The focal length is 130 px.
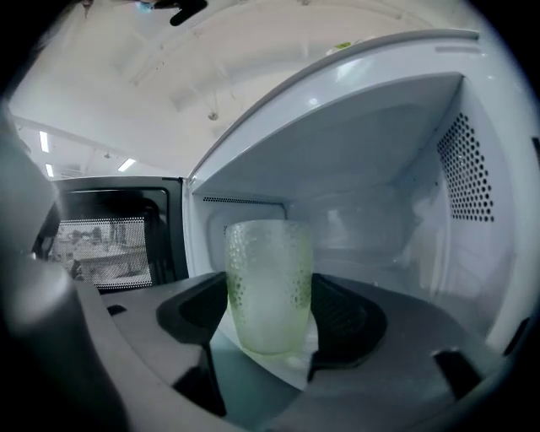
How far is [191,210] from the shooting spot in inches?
7.14

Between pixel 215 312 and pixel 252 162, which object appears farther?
pixel 252 162

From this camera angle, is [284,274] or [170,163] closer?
[284,274]

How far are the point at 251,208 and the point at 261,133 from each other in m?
0.213

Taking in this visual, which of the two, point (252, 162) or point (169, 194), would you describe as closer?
point (252, 162)

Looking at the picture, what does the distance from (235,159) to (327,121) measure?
0.076 m

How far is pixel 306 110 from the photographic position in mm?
57

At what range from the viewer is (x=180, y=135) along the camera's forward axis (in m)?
2.445

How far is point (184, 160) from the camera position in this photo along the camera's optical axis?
2.805m

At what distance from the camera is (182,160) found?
2755mm

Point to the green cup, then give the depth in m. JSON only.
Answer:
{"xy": [267, 283], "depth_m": 0.073}

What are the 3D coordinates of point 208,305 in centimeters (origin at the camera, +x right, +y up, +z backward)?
(-3.6, -5.4, -6.1)

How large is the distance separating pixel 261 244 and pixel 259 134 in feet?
0.247

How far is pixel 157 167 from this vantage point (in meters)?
2.171

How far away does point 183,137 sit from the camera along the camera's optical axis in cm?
253.4

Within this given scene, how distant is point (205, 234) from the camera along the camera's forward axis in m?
0.192

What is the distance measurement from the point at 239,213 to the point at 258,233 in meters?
0.185

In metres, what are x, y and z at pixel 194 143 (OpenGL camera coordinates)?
(-2.077, 1.885, -2.903)
